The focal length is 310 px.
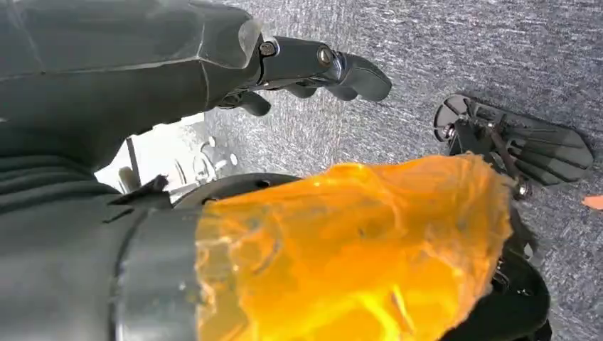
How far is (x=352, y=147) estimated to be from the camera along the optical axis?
0.80 meters

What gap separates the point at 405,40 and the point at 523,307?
0.55 metres

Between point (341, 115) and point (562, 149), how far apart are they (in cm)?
46.1

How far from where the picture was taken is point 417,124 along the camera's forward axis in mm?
643

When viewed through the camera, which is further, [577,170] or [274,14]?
[274,14]

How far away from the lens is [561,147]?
0.46 meters

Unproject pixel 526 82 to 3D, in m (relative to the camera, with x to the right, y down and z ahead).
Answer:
(0.351, -0.143, 0.481)

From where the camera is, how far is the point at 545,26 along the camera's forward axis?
1.457 ft

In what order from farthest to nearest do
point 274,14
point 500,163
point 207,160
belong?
point 207,160
point 274,14
point 500,163

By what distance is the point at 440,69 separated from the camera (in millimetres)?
572

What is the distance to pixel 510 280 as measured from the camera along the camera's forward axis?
0.22 meters

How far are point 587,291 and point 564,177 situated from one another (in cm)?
21.1

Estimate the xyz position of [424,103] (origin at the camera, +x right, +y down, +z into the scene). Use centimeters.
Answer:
(23.8, -14.0, 61.6)

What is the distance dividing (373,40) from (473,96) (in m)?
0.24

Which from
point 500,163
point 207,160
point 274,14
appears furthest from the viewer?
point 207,160

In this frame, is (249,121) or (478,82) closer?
(478,82)

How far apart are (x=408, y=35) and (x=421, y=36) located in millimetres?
28

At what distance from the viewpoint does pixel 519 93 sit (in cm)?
49.1

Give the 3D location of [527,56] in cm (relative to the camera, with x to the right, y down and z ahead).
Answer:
(34.4, -18.1, 46.9)

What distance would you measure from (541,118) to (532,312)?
0.41 meters

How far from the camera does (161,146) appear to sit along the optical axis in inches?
69.20

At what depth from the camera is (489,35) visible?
0.50m
